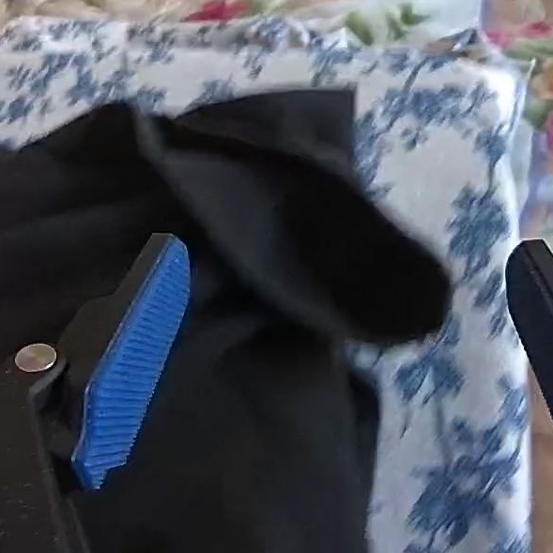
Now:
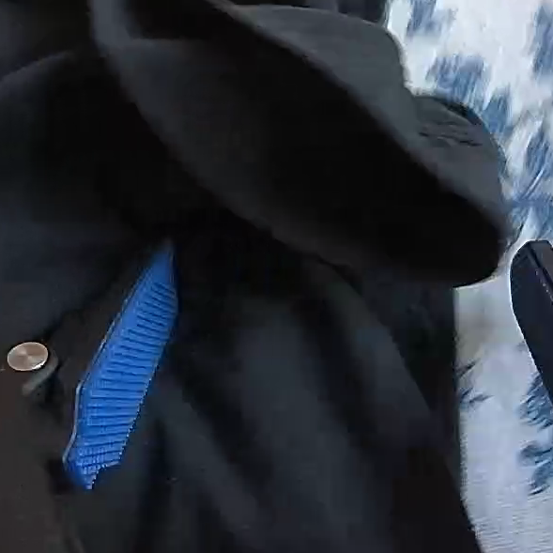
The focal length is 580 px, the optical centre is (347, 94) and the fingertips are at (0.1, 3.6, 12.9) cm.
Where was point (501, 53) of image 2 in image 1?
[427, 225]
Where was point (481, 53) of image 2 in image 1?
[410, 222]
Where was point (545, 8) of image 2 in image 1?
[467, 193]
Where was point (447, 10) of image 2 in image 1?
[385, 181]
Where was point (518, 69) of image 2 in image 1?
[439, 244]
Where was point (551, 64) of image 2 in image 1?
[464, 247]
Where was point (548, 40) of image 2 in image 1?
[465, 224]
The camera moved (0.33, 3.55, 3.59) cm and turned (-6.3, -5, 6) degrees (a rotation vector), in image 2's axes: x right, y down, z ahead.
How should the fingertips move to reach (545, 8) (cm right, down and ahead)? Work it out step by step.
In image 1: (467, 193)
Lens distortion: small
Without the rotation = (467, 193) rotated by (6.3, 5, -6) degrees = (526, 114)
Parallax in y = 114 - 8 = 106 px
Pixels from centre = 114 - 94 = 20 px
Depth = (focal length · move down - pixels from centre · move ahead) / parallax = (580 · 3.55 - 20 · 3.59) / 106 = (2059 - 71.8) / 106 = 1987.2 / 106 = 18.7 cm
Right of the camera ≈ 6.7 cm
Down from the camera ≈ -2.9 cm
Offset = (right, down, depth) - fingertips = (6.7, -2.9, 18.7) - (0.1, 3.6, 12.9) = (6.6, -6.5, 5.8) cm
Would closing now pinch that exact spot? no
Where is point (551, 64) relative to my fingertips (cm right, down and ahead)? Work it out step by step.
In image 1: (464, 247)
Lens distortion: small
Without the rotation = (464, 247) rotated by (6.3, 5, -6) degrees = (527, 168)
Parallax in y = 168 - 64 = 104 px
Pixels from centre = 168 - 94 = 74 px
Depth = (focal length · move down - pixels from centre · move ahead) / parallax = (580 · 3.55 - 74 · 3.59) / 104 = (2059 - 265.66) / 104 = 1793.34 / 104 = 17.2 cm
Right of the camera ≈ 6.3 cm
Down from the camera ≈ -0.9 cm
Offset = (right, down, depth) - fingertips = (6.3, -0.9, 17.2) - (0.1, 3.6, 12.9) = (6.2, -4.5, 4.3) cm
Would closing now pinch that exact spot? no
